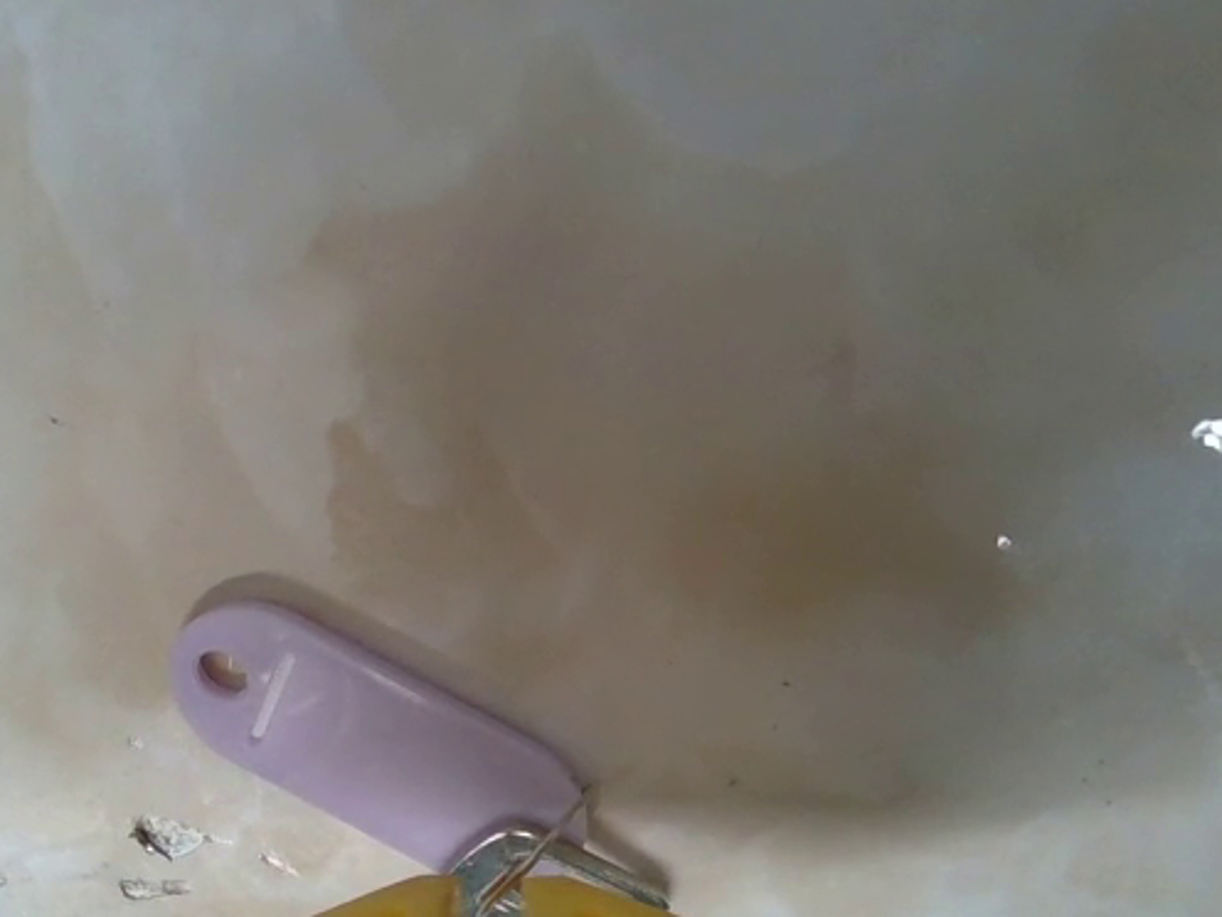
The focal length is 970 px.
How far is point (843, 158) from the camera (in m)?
0.073
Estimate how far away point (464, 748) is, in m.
0.103
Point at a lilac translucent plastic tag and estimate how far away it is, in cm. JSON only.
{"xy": [301, 706], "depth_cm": 10.6}
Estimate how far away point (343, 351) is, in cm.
8.9
